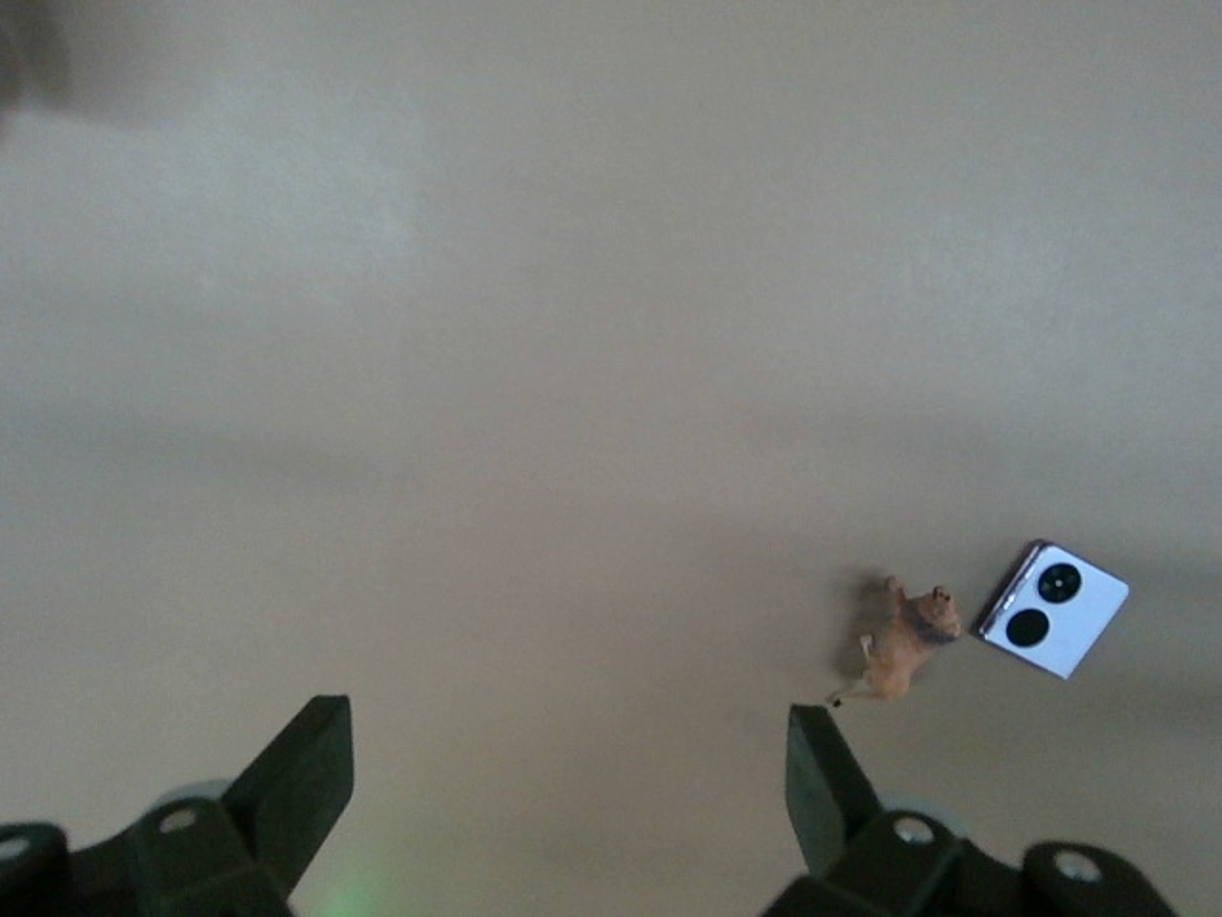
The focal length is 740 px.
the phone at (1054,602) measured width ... 8 centimetres
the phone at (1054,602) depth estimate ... 54 centimetres
